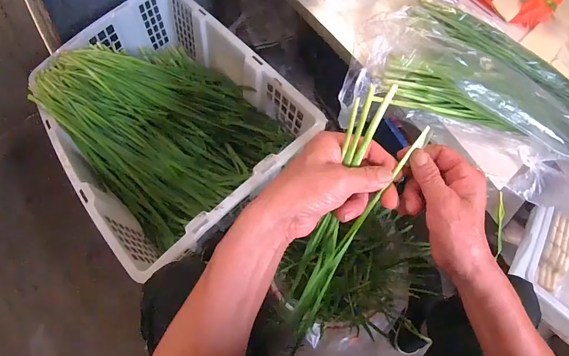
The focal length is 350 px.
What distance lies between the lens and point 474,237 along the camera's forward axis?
0.876ft

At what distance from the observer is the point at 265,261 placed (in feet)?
0.961

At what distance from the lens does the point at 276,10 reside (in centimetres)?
84.3

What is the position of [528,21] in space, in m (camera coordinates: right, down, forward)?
(0.498, -0.333, 0.544)

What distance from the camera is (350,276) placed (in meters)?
0.590

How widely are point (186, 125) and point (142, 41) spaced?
0.871ft

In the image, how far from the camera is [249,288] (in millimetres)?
290

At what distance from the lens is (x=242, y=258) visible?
28.1 cm

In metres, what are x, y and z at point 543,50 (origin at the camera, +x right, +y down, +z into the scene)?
(0.507, -0.258, 0.522)

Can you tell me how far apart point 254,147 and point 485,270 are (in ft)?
1.325

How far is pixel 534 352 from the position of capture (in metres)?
0.239

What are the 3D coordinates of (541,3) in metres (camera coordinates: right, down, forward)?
(0.556, -0.397, 0.548)

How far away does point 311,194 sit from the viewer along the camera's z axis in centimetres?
27.5

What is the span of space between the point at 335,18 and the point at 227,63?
0.687 ft

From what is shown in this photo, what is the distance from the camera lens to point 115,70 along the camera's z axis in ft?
1.749

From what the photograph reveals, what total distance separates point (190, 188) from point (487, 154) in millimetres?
437
